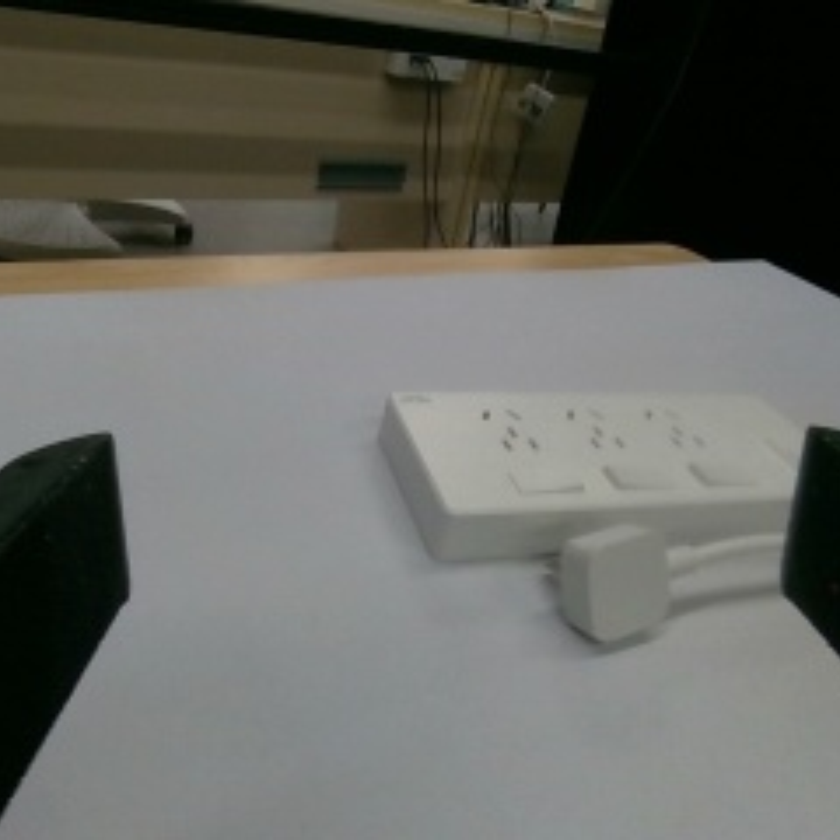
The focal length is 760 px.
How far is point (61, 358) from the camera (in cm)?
37.3
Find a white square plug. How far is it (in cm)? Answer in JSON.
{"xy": [614, 582], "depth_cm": 26.3}
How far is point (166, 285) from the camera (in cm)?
50.6
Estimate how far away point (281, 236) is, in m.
2.285
